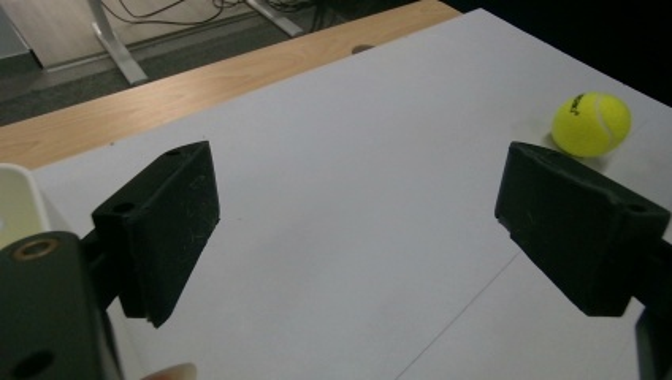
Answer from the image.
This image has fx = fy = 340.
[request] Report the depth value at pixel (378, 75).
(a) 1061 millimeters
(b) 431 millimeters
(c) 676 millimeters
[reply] (b) 431 millimeters
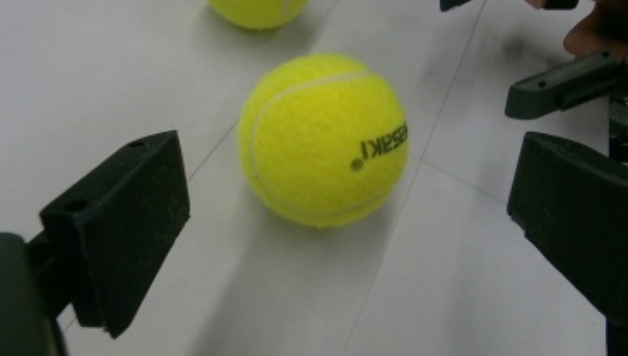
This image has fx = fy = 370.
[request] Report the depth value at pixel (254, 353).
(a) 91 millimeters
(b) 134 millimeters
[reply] (b) 134 millimeters
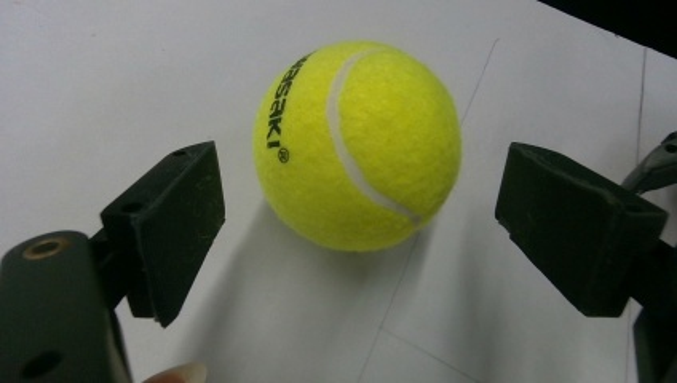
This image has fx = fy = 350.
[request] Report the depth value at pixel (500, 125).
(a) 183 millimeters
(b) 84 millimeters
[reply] (a) 183 millimeters
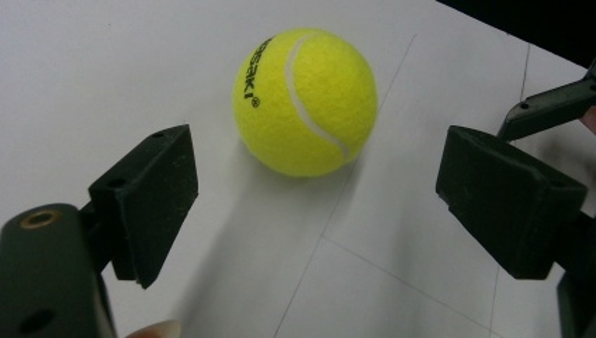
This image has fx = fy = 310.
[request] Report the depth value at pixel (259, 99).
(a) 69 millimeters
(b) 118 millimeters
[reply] (b) 118 millimeters
